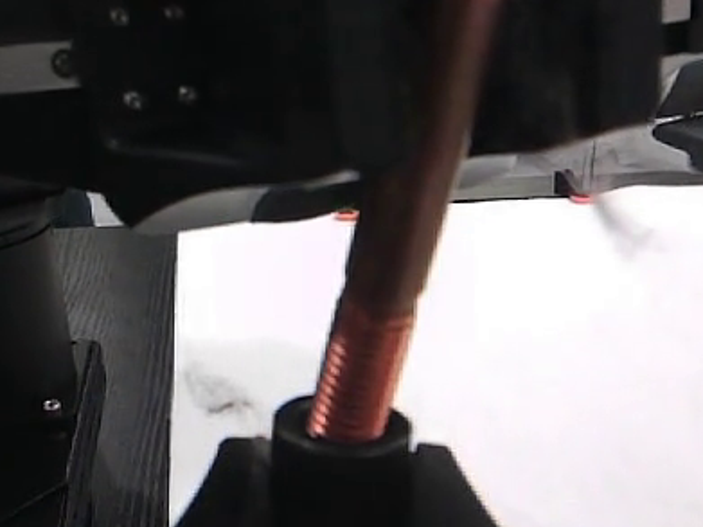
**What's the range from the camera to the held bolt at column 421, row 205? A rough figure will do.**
89 mm

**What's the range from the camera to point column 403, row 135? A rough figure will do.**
82 mm

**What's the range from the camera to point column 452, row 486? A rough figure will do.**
107 mm

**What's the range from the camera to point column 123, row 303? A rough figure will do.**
563 mm

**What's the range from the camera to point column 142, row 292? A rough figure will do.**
577 mm

